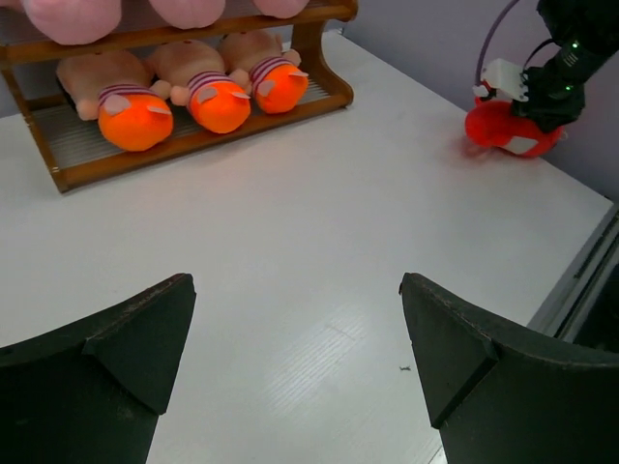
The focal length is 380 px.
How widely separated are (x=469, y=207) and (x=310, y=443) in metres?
0.418

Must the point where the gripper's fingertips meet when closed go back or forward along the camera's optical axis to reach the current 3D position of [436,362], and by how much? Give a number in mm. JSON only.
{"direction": "back", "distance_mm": 41}

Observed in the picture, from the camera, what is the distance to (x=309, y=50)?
27.95 inches

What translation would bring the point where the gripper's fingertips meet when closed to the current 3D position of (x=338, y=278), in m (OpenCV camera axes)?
(0.039, 0.035, 0.316)

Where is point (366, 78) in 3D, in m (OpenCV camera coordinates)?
(0.112, -0.331, 0.785)

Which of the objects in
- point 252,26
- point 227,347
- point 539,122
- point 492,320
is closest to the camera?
point 492,320

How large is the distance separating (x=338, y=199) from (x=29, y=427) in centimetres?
50.1

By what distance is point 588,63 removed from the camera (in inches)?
19.07

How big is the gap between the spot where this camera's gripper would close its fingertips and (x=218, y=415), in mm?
261

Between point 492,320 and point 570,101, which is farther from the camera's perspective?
point 570,101

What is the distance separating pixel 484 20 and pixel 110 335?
84.8 cm

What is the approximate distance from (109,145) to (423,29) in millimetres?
670

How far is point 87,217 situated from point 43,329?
0.145m

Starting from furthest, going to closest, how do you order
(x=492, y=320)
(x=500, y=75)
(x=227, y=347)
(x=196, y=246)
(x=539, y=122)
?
1. (x=539, y=122)
2. (x=500, y=75)
3. (x=196, y=246)
4. (x=227, y=347)
5. (x=492, y=320)

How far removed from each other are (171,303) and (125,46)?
16.90 inches

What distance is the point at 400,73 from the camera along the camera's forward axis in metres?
0.828

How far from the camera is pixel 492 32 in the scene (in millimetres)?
705

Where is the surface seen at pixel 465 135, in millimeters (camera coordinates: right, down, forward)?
(291, -193, 714)

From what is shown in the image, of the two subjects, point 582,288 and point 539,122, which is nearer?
point 582,288

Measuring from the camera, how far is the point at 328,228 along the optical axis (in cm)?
51.2

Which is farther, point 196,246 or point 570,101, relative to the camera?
point 570,101

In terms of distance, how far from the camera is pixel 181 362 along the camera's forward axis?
0.372m

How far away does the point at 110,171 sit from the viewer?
0.489 metres

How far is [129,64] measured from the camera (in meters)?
0.504

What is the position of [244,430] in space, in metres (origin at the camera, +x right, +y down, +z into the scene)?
(-0.062, 0.177, 0.344)

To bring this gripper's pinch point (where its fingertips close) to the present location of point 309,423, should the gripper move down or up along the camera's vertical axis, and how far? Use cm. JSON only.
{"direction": "down", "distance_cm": 16.1}

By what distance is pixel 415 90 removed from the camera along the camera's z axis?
31.17 inches
